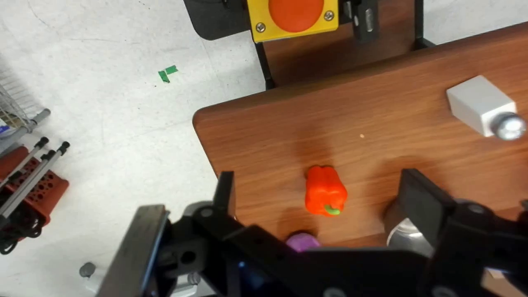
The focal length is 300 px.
Side to side, the width of the orange pepper is about 4.8 centimetres.
Measured from the camera, the orange pepper is 35.7 centimetres away.
